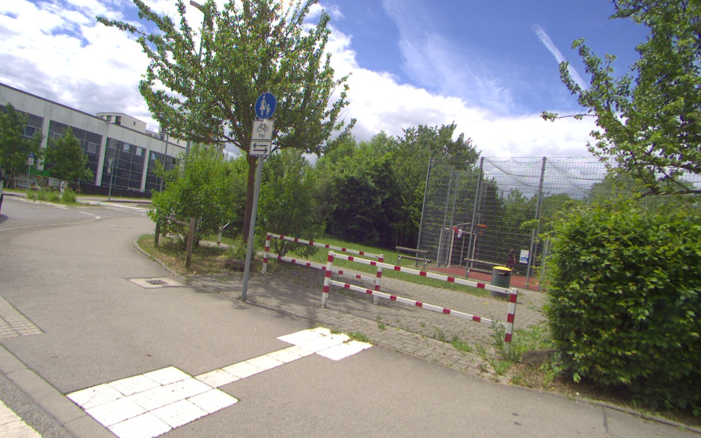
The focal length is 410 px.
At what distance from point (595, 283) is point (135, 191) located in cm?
5592

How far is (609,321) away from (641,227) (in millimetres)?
994

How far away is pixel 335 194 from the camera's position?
1149 inches

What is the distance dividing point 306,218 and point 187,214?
3086 mm

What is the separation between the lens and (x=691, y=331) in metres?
3.85

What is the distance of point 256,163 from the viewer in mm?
9957

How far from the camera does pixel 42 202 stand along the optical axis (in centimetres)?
2421

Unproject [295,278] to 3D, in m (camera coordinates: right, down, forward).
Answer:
(-1.25, 1.31, 9.26)

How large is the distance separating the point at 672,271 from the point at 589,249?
2.36 feet

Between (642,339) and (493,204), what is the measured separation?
78.3ft

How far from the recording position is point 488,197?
26.1 metres

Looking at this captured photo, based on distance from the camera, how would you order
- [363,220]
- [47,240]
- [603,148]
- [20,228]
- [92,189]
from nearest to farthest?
[603,148] < [47,240] < [20,228] < [363,220] < [92,189]

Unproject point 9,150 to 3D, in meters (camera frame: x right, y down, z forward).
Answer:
(-30.50, -5.93, 35.53)

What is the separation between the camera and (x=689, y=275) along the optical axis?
3909 mm

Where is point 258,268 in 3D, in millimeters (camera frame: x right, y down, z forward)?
(-2136, 1113, 9378)

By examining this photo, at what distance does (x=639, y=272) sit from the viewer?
4233 millimetres

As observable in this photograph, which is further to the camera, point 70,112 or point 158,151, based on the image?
point 158,151

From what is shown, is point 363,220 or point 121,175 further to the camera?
point 121,175

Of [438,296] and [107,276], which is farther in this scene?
[438,296]

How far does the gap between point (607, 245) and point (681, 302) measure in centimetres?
79

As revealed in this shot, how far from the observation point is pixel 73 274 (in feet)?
21.3

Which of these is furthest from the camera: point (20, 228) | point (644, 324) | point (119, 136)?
point (119, 136)

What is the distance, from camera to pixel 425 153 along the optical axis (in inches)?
1221
